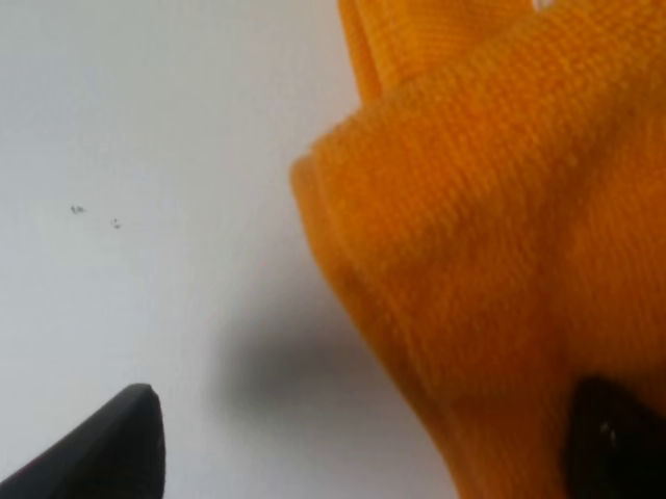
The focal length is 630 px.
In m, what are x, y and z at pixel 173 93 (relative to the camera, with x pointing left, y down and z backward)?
(0.033, -0.032, -0.132)

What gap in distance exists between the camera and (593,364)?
11.0 centimetres

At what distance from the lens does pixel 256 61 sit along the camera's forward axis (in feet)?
0.42

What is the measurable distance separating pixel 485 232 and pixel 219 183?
5.9 cm

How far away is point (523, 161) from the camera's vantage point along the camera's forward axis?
0.10 m

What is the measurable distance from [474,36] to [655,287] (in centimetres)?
5.2

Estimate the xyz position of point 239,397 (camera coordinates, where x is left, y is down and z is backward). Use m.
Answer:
(0.021, 0.034, -0.142)

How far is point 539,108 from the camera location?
0.323ft

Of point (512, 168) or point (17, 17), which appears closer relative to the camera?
point (512, 168)

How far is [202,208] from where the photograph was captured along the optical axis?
0.444ft

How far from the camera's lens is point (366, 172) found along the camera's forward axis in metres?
0.11

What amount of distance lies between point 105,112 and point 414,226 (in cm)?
7.3

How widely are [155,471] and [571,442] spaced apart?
71mm

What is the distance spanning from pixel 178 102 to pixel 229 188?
2.0 cm

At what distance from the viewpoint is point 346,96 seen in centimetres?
12.7

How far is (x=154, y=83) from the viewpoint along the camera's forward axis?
13.2 cm

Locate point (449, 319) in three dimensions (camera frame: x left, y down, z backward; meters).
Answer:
(-0.020, 0.012, -0.108)

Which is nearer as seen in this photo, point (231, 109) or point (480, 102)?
point (480, 102)

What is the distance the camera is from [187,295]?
0.458 feet

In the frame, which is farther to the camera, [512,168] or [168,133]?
[168,133]
